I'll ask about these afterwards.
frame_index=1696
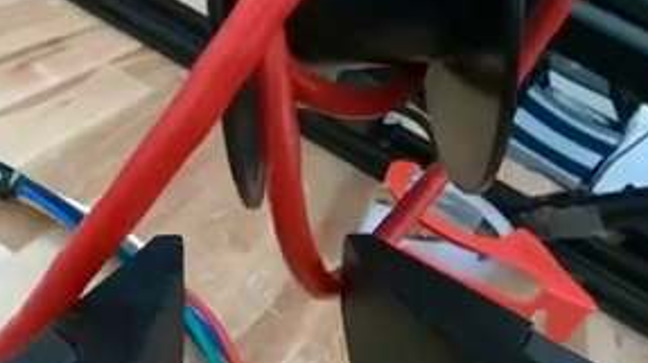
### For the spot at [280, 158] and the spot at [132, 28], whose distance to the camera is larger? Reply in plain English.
The spot at [132, 28], by depth.

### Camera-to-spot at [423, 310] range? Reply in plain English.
8.2 cm.

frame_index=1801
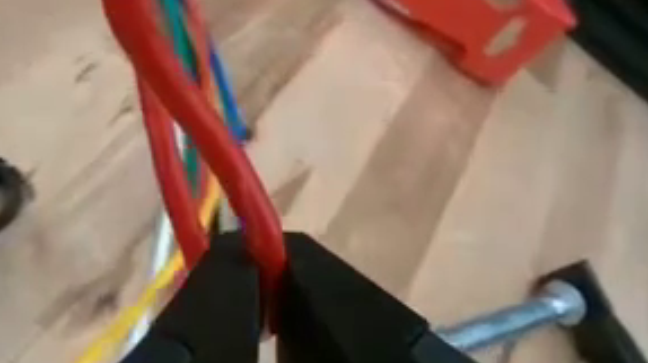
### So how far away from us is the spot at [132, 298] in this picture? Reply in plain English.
Depth: 24.4 cm.

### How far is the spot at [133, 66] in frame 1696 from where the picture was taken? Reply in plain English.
I'd estimate 55.0 cm.

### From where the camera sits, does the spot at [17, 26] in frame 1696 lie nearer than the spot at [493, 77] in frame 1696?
Nope

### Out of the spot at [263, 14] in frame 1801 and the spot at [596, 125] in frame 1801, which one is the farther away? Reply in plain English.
The spot at [596, 125] in frame 1801, it's more distant.

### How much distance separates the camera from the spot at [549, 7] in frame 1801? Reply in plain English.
It's about 40.8 cm away.

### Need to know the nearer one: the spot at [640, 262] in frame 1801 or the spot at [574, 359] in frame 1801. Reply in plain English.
It's the spot at [574, 359] in frame 1801.

